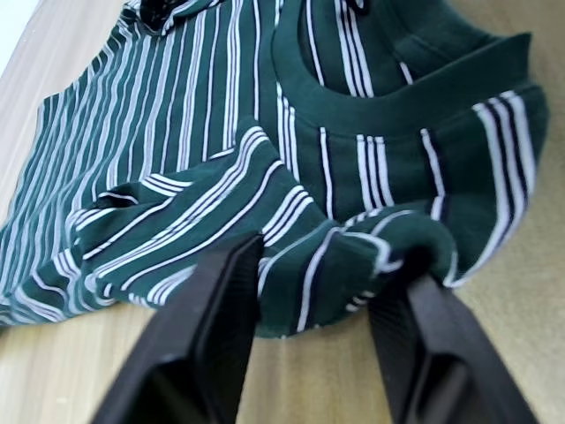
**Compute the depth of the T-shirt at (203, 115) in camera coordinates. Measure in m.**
0.182 m

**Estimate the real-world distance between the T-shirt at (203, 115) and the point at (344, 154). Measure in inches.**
4.5 in

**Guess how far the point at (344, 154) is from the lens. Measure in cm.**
11.7 cm

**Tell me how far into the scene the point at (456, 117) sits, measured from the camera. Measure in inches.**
4.0 in

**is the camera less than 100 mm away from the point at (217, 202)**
no

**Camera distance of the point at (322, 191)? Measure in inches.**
4.6 in

